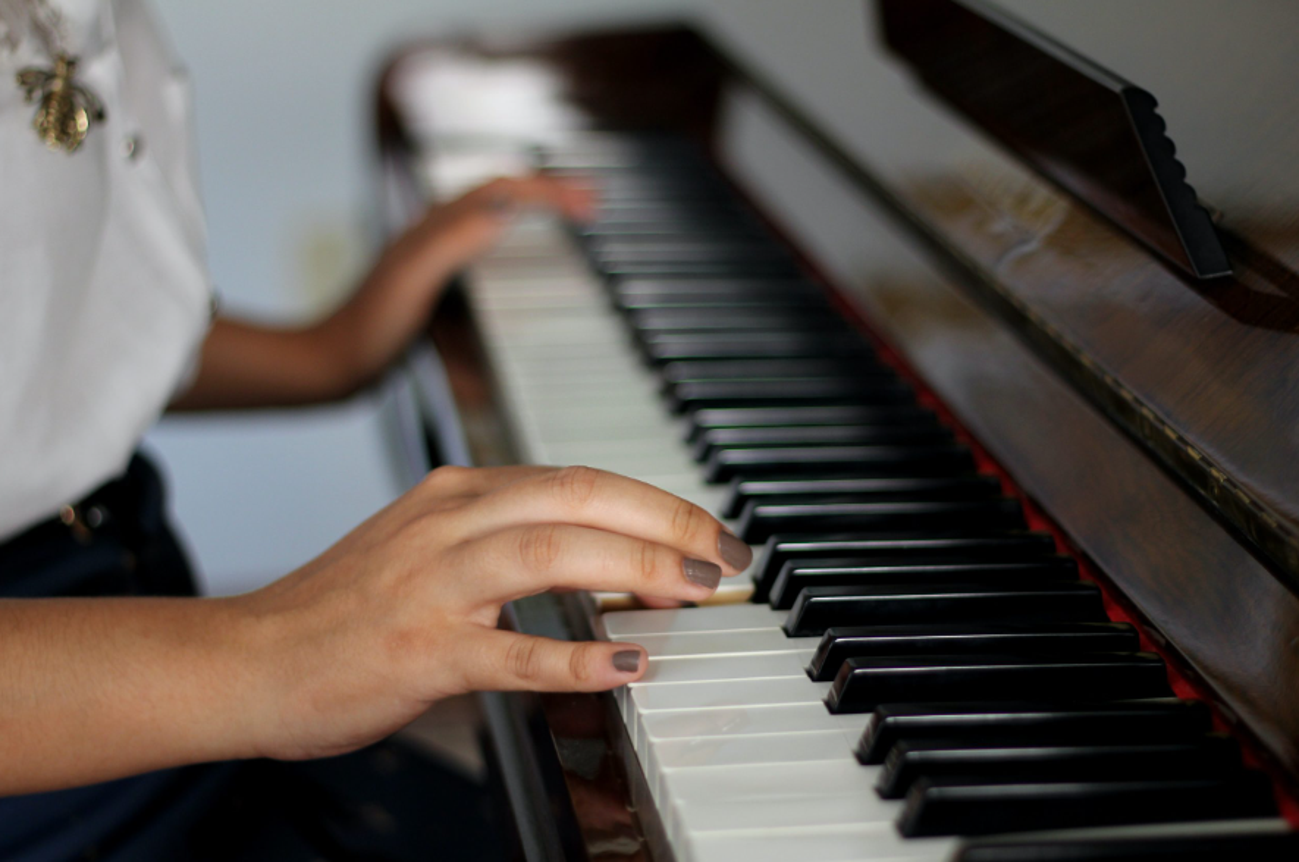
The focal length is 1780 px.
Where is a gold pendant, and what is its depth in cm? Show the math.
Pixel: (60, 104)
Edges: (44, 69), (79, 146)
Apparent span = sqrt((79 - 44)^2 + (146 - 69)^2) = 85 px
Physical span: about 2.7 cm
Distance from the camera = focal length * physical span / apparent span = 1780 * 2.7 / 85 = 56.5 cm
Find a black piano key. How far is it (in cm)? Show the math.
Pixel: (1079, 805)
Edges: (900, 817), (1270, 796)
Apparent span = sqrt((1270 - 900)^2 + (817 - 796)^2) = 371 px
Physical span: about 8.5 cm
Distance from the camera = focal length * physical span / apparent span = 1780 * 8.5 / 371 = 40.8 cm
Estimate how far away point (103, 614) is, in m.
0.484
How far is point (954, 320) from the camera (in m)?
0.610
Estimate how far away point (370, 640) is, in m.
0.461
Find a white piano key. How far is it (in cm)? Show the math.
Pixel: (775, 814)
Edges: (675, 817), (896, 808)
Apparent span = sqrt((896 - 675)^2 + (817 - 808)^2) = 221 px
Physical span: about 5.1 cm
Distance from the camera = focal length * physical span / apparent span = 1780 * 5.1 / 221 = 41.1 cm
